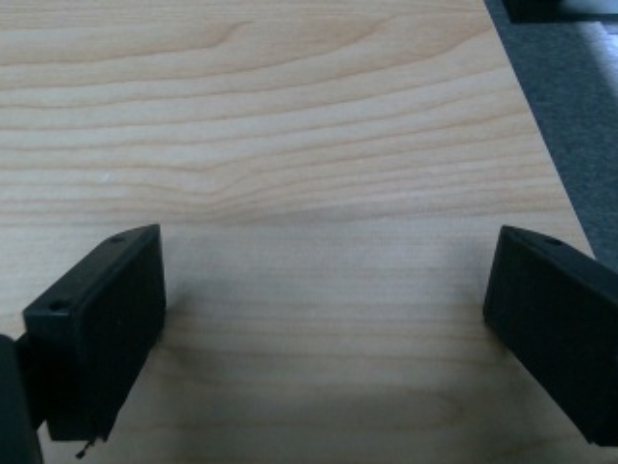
Question: So how far away from us is point (165, 424) in this picture? Give it in meters. Just the number.
Answer: 0.093

Question: Determine whether point (101, 348) or point (447, 26) is closer to the camera.
Answer: point (101, 348)

Question: What distance is there between point (170, 341) and point (447, 26)? Give it in meters. Just the number.
Answer: 0.144

Question: Which one is closer up, point (140, 362) or point (356, 167)?
Answer: point (140, 362)

